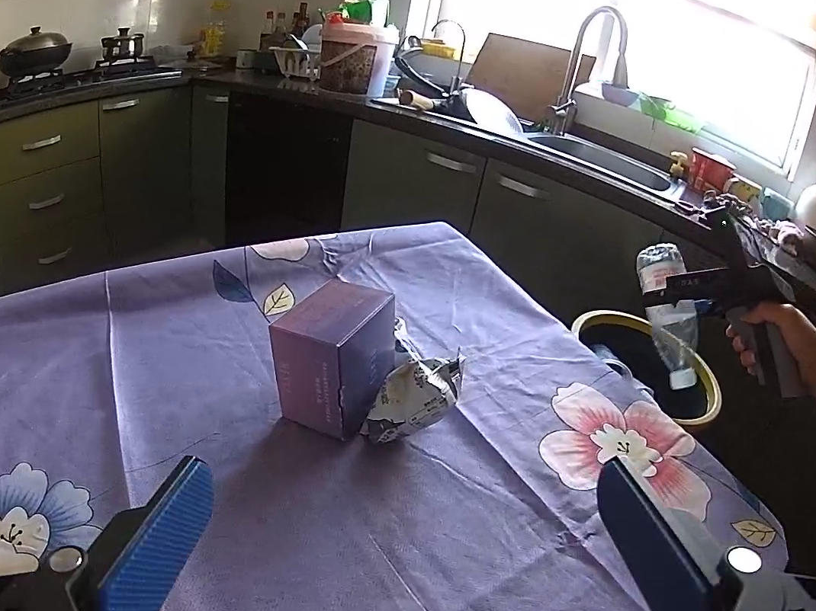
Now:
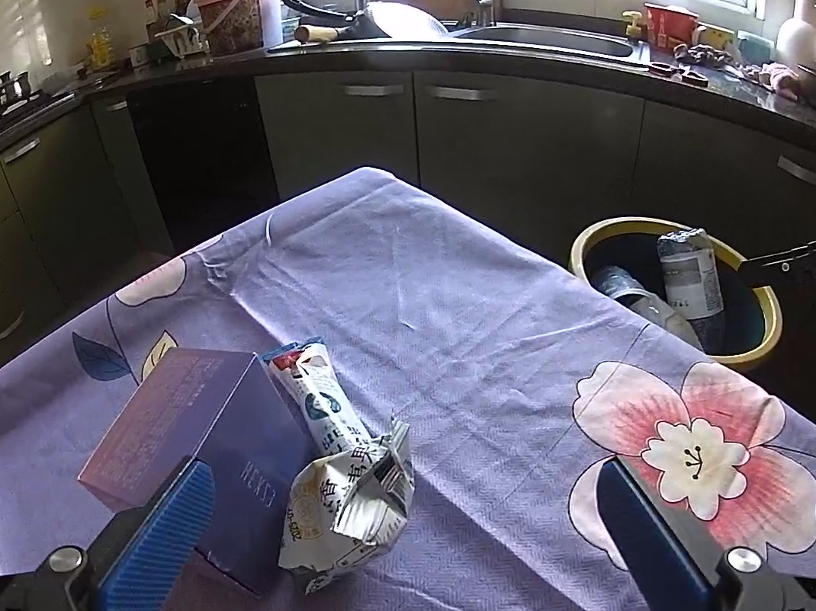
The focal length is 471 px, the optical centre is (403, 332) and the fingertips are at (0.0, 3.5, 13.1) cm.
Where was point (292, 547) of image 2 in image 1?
[380, 407]
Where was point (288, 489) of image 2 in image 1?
[384, 378]
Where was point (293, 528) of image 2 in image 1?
[384, 397]
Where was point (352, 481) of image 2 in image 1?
[433, 372]
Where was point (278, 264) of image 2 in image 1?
[374, 267]
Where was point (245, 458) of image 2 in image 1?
[365, 355]
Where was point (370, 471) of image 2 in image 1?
[444, 367]
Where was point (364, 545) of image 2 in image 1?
[433, 406]
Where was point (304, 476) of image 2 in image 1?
[399, 370]
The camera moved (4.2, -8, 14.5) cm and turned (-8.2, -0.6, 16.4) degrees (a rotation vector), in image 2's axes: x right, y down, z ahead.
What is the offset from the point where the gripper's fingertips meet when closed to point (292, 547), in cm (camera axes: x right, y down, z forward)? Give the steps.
Same point in image 1: (380, 407)
Lens distortion: too large to triangulate
Estimated depth ≈ 17.5 cm
Right of the camera ≈ -4.6 cm
Down from the camera ≈ 8.8 cm
Offset = (right, down, depth) − fingertips = (-4.6, 8.8, 17.5) − (0.0, 3.5, 13.1) = (-4.6, 5.3, 4.4) cm
Between the fingers? no
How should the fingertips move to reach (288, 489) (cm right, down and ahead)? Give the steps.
Same point in image 1: (384, 378)
Lens distortion: small
Corrected for the turn = (384, 378) rotated by (8.2, 0.6, -16.4) degrees = (393, 314)
Disparity in y = 314 − 489 = -175 px
Pixels from centre = 314 − 332 = -18 px
Depth = (focal length × move down − pixels from centre × move ahead) / disparity = (471 × (-8) − (-18) × 14.5) / (-175) = (-3768 − (-261)) / (-175) = -3507 / (-175) = 20.0 cm
Right of the camera ≈ -5.2 cm
Down from the camera ≈ 7.1 cm
Offset = (right, down, depth) − fingertips = (-5.2, 7.1, 20.0) − (0.0, 3.5, 13.1) = (-5.2, 3.6, 6.9) cm
Between the fingers? no
